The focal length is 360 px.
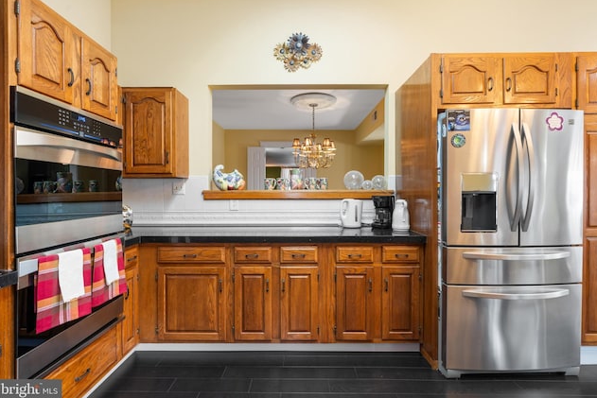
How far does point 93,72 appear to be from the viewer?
79.3 inches

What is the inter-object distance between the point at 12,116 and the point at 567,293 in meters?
3.14

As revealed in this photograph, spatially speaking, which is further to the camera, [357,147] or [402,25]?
[357,147]

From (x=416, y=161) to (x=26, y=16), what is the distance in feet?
7.94

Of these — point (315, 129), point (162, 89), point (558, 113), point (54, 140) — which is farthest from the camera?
point (315, 129)

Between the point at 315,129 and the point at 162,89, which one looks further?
the point at 315,129

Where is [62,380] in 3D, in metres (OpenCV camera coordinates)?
(-1.14, 0.88, 1.75)

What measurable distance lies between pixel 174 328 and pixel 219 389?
63cm

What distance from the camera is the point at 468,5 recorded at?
3.20m

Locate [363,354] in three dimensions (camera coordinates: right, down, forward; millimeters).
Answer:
(482, 1152, 2658)

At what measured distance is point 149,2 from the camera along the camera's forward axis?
3256mm

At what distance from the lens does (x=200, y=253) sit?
2597 millimetres

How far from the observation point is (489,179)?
2254 mm

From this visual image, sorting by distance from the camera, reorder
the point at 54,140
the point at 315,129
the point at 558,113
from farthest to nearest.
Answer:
the point at 315,129 > the point at 558,113 > the point at 54,140

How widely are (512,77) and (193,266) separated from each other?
8.45 feet

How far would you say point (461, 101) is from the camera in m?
2.45

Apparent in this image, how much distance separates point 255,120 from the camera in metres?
7.26

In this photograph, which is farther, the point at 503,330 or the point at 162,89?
the point at 162,89

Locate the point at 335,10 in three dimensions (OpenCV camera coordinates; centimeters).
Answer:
(33, -169, 322)

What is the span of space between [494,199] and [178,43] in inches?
114

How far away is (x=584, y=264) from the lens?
2.47 m

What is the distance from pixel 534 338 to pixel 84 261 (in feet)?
8.73

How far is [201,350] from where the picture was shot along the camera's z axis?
2.69 m
